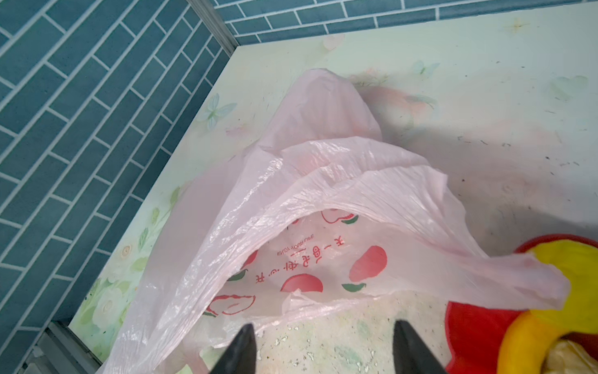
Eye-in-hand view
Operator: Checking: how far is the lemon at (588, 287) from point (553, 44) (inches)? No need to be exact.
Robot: 14
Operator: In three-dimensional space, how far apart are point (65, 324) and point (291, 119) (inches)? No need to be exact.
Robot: 26
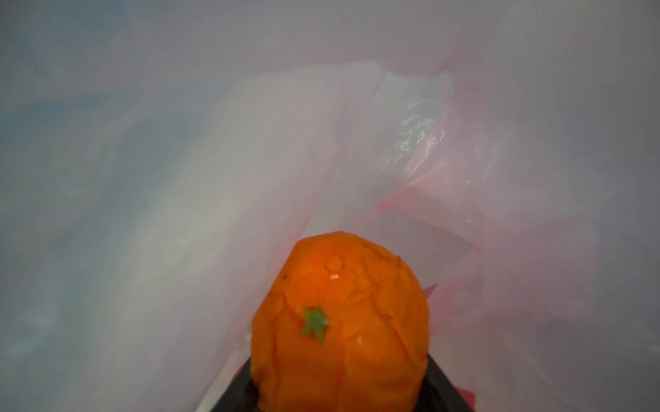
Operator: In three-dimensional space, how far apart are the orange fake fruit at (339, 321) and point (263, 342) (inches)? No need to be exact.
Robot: 1
